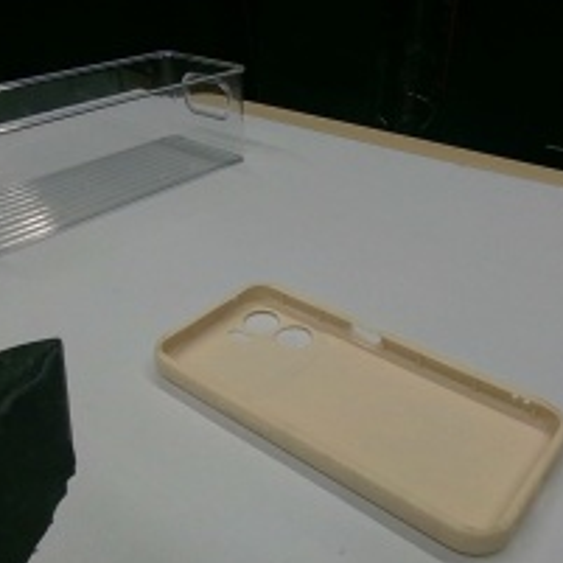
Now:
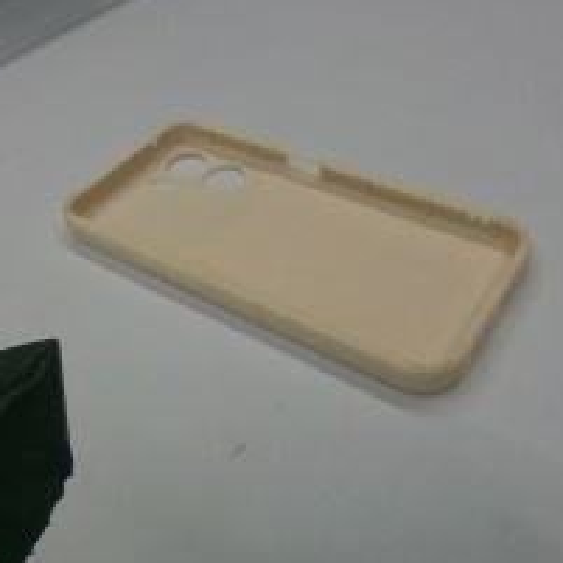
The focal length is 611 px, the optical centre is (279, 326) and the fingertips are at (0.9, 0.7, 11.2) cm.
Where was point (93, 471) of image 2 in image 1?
out of view
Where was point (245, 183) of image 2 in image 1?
[312, 342]
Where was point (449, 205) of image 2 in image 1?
[495, 385]
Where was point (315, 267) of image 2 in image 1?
[373, 426]
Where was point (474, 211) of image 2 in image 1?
[517, 392]
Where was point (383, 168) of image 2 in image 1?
[435, 344]
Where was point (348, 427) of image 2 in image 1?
out of view
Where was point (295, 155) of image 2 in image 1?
[359, 324]
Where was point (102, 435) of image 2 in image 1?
[176, 558]
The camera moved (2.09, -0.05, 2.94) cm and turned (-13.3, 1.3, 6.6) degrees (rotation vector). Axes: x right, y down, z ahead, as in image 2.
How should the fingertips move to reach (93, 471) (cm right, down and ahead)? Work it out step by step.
In image 1: out of view, so can't triangulate
Depth by eye ≈ 17.3 cm
Right of the camera = (x - centre x) · depth / focal length = (93 - 279) · 17.3 / 611 = -5.3 cm
Down from the camera = (y - centre y) · depth / focal length = (471 - 326) · 17.3 / 611 = 4.1 cm
Offset = (right, down, depth) - fingertips = (-5.3, 4.1, 17.3) - (0.9, 0.7, 11.2) = (-6.2, 3.4, 6.1) cm
Between the fingers? no
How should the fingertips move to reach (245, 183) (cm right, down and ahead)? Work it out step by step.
In image 1: (312, 342)
Lens distortion: small
Without the rotation = (312, 342) rotated by (13.3, -1.3, -6.6) degrees = (292, 196)
Shift in x = 292 - 245 = 47 px
Pixels from centre = 292 - 279 = 13 px
Depth = (focal length · move right - pixels from centre · move ahead) / shift = (611 · 2.09 - 13 · 2.94) / 47 = (1276.99 - 38.22) / 47 = 1238.77 / 47 = 26.4 cm
Right of the camera = (x - centre x) · depth / focal length = (245 - 279) · 26.4 / 611 = -1.5 cm
Down from the camera = (y - centre y) · depth / focal length = (183 - 326) · 26.4 / 611 = -6.2 cm
Offset = (right, down, depth) - fingertips = (-1.5, -6.2, 26.4) - (0.9, 0.7, 11.2) = (-2.4, -6.9, 15.2) cm
Between the fingers? no
